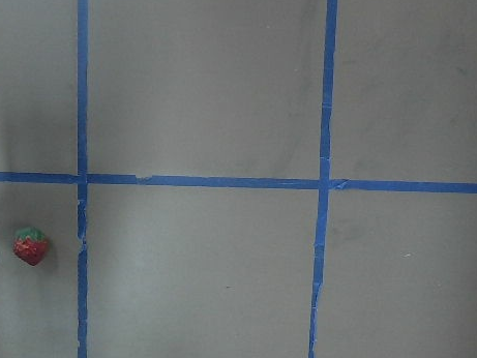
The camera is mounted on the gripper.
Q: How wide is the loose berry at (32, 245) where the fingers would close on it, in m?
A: My estimate is 0.035 metres.
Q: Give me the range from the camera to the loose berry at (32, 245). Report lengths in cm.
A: 46.5 centimetres.
